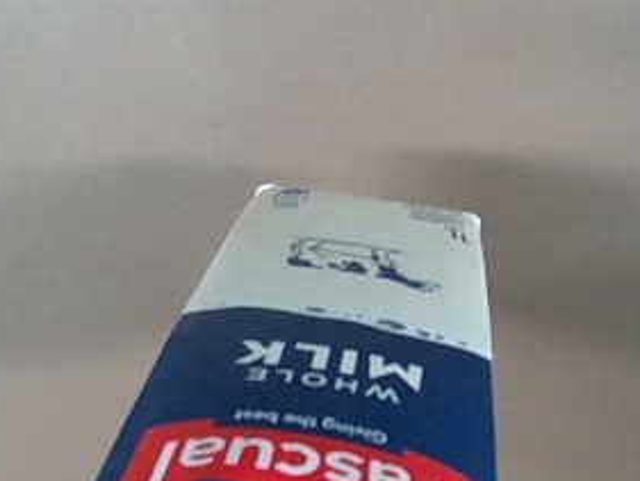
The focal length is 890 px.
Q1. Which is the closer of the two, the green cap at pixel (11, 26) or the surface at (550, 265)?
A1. not visible

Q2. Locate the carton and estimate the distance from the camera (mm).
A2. (324, 420), 140 mm

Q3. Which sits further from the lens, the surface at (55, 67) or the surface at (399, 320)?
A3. the surface at (55, 67)

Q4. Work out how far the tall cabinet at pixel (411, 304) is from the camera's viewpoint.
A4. not in view

